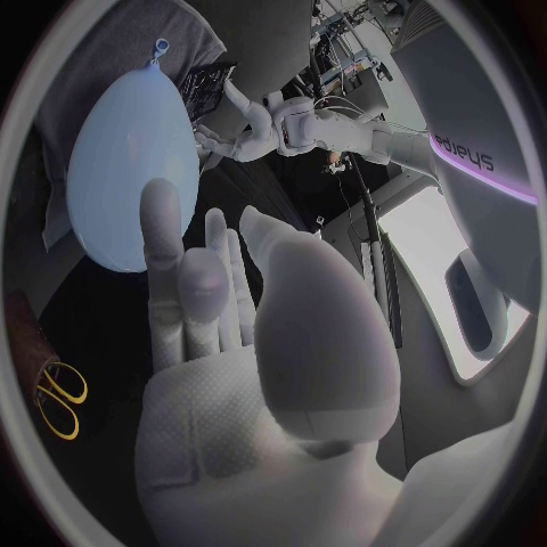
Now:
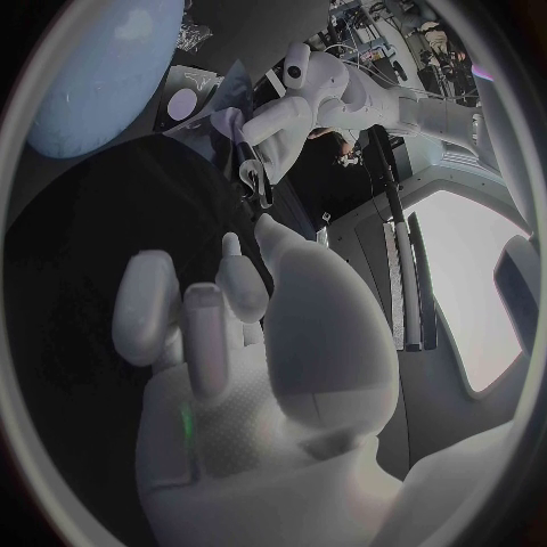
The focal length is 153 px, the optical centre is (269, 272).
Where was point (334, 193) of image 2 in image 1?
[326, 196]
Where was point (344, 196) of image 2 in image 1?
[336, 199]
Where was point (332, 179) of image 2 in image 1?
[323, 184]
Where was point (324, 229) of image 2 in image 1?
[318, 232]
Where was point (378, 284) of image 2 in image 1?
hidden
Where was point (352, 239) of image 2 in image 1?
[345, 241]
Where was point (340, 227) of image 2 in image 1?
[333, 229]
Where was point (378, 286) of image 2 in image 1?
hidden
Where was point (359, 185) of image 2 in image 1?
[350, 187]
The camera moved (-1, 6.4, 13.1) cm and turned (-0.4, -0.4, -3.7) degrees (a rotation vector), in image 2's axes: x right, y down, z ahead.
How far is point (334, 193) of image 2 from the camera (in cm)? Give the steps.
Same point in image 1: (326, 196)
Lens distortion: too large to triangulate
Depth ≈ 248.2 cm
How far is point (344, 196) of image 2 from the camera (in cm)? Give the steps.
Same point in image 1: (336, 199)
Lens distortion: too large to triangulate
Depth ≈ 247.5 cm
